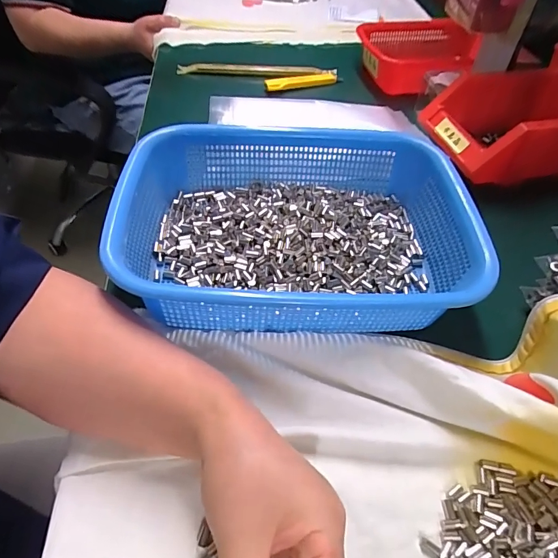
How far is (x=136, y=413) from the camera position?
0.24 m

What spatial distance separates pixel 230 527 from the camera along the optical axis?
0.19 metres

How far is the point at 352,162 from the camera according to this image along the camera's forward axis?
412mm

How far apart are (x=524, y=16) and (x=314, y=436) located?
1.618ft

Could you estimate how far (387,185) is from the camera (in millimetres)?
430

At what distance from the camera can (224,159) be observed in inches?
16.02

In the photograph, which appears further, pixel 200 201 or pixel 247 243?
pixel 200 201

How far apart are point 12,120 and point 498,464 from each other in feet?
4.08

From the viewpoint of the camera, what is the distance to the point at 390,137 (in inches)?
15.40

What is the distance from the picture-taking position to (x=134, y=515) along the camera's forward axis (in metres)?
0.25

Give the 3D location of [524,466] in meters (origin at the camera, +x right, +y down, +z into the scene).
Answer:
(0.167, 0.127, 0.276)

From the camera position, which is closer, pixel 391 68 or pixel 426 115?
pixel 426 115

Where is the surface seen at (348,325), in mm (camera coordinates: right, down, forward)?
(54, 36, 316)

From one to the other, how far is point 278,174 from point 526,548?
355 millimetres

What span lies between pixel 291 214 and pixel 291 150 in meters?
0.07

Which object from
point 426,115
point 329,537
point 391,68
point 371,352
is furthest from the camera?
point 391,68

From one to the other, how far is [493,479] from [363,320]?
13.4 cm

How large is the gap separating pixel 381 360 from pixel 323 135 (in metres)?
0.23

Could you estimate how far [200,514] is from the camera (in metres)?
0.25

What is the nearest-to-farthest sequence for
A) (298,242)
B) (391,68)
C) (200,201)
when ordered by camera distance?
(298,242) < (200,201) < (391,68)

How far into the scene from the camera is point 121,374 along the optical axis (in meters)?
0.24

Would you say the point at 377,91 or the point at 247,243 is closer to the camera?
the point at 247,243

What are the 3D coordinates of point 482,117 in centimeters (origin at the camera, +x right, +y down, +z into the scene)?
(24.5, -19.4, 48.9)
